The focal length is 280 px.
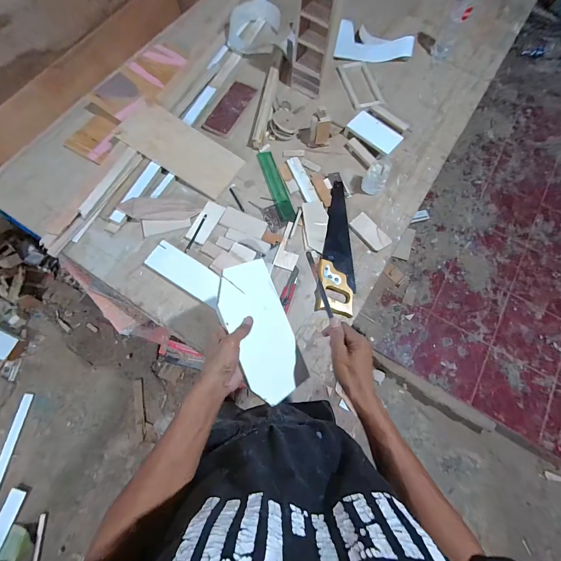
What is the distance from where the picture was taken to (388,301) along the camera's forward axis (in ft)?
4.502

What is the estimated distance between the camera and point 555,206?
1.614 m

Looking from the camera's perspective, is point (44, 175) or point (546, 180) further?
point (546, 180)

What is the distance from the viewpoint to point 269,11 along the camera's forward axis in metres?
1.092

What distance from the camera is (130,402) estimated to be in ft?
4.465

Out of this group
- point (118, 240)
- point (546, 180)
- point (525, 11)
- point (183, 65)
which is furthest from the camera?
point (546, 180)

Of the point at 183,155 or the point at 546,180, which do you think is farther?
the point at 546,180

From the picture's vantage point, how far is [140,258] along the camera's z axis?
777mm

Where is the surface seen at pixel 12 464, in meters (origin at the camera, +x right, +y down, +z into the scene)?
(-1.207, 0.828, 1.264)

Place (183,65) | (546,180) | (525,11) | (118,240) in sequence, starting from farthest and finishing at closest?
(546,180), (525,11), (183,65), (118,240)

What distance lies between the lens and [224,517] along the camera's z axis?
8.91 inches

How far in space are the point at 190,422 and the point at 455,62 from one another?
1524 millimetres

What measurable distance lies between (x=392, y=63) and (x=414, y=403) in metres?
1.444

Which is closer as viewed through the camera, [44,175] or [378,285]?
[44,175]

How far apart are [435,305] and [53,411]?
6.251 ft

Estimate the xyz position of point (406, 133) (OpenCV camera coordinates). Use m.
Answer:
(0.423, -0.496, 0.944)

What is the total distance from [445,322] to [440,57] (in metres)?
1.116

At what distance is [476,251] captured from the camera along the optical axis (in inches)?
58.31

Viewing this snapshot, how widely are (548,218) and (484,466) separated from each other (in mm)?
1365

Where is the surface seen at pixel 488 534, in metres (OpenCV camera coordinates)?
(0.895, 1.095, 1.208)

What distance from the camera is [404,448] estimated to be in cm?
38.0

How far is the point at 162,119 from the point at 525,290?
5.787ft

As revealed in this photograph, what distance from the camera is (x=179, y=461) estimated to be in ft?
1.200
